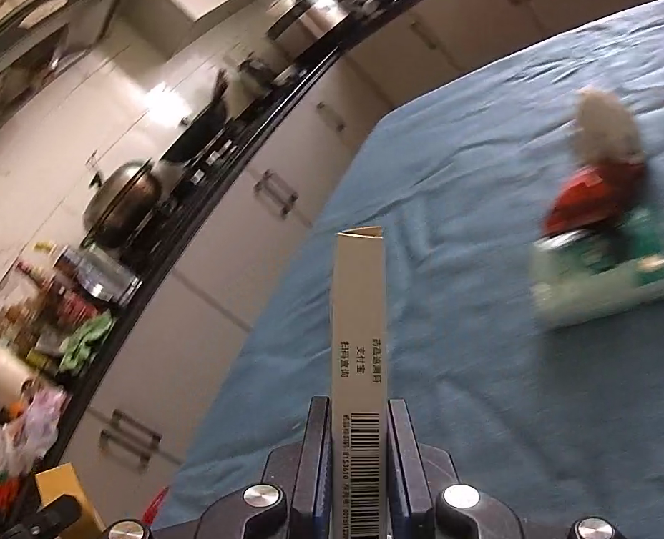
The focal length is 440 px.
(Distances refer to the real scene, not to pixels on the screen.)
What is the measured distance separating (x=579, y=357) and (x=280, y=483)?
169 mm

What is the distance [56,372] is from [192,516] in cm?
88.5

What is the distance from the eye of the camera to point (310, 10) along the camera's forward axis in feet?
4.975

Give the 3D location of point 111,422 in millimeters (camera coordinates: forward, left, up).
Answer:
(840, 493, -331)

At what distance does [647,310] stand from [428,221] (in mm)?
216

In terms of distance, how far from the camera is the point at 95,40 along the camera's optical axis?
141.7 centimetres

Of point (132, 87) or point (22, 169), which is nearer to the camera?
point (22, 169)

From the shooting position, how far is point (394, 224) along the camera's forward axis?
16.07 inches

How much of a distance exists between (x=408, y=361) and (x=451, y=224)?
0.126 meters

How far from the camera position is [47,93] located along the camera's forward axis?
4.322 feet

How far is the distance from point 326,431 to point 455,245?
0.248 metres

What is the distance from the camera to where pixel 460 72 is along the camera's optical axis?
1476 mm

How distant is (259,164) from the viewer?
1.251 meters

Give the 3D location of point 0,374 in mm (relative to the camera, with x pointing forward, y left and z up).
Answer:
(875, 866, -253)

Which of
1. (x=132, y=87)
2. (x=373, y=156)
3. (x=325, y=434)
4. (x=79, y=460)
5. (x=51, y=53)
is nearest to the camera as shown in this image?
(x=325, y=434)

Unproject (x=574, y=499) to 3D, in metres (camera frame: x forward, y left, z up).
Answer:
(0.142, -0.099, -0.093)

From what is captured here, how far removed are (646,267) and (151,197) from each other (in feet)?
4.201

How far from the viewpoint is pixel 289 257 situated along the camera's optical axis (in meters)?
1.261

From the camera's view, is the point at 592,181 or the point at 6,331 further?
the point at 6,331

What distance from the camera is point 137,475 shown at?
0.846 m

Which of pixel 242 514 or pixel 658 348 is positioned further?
pixel 658 348

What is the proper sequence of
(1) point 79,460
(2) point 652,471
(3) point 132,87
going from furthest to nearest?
(3) point 132,87 → (1) point 79,460 → (2) point 652,471

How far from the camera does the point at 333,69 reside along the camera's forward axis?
5.085 feet
